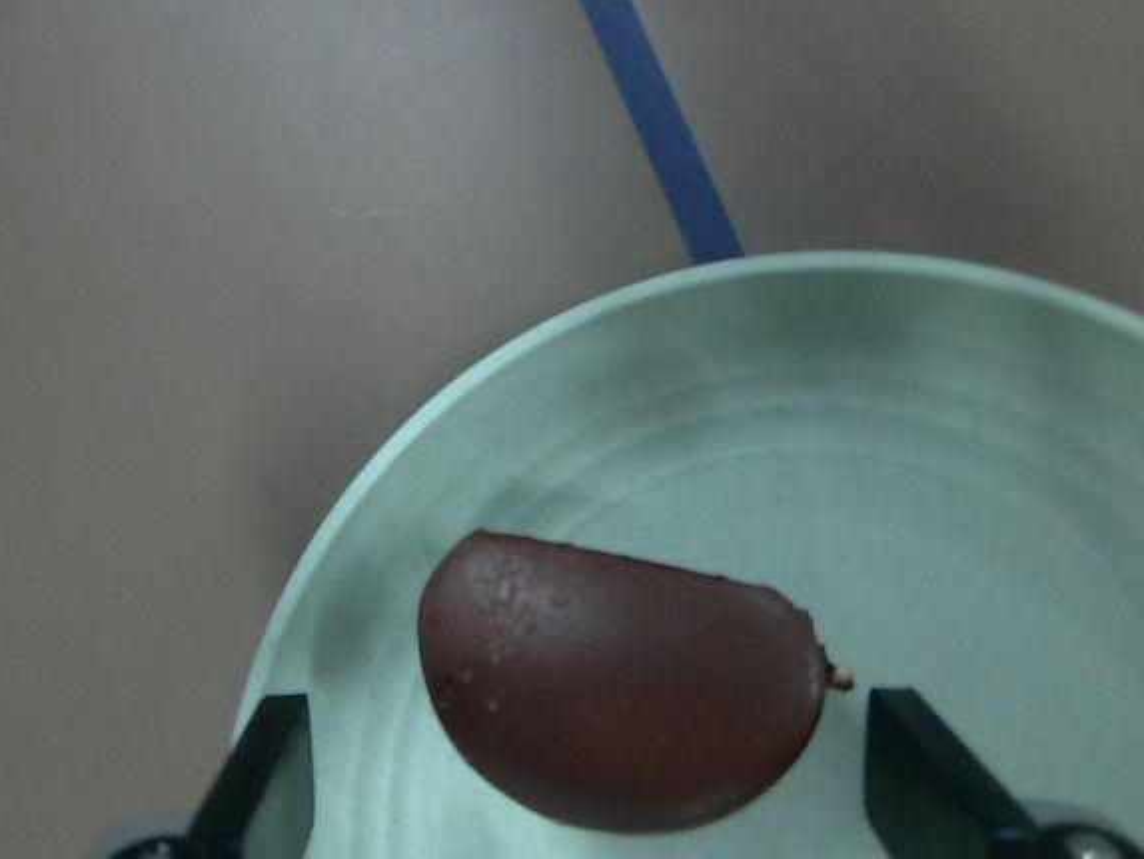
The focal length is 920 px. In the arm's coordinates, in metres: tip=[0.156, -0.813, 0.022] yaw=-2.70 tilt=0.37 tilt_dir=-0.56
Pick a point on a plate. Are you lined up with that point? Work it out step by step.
Plate: pixel (897, 440)
Going straight down, the gripper lands at: (581, 714)
Offset right in the image ≈ 0.057 m
Offset up in the image ≈ 0.047 m
Image right, in the arm's axes = (cos(yaw), sin(yaw)) = (cos(-2.70), sin(-2.70)) = (-0.904, -0.427)
Image up, in the arm's axes = (-sin(yaw), cos(yaw)) = (0.427, -0.904)
Move = offset right × image right + offset up × image up = 0.057 × (-0.904, -0.427) + 0.047 × (0.427, -0.904) = (-0.031, -0.067) m
New position = tip + move = (0.156, -0.813) + (-0.031, -0.067) = (0.125, -0.880) m
Length of the move = √((-0.031)² + (-0.067)²) = 0.074 m
Lined up (within 0.02 m)? 0.074 ≥ 0.02, so no
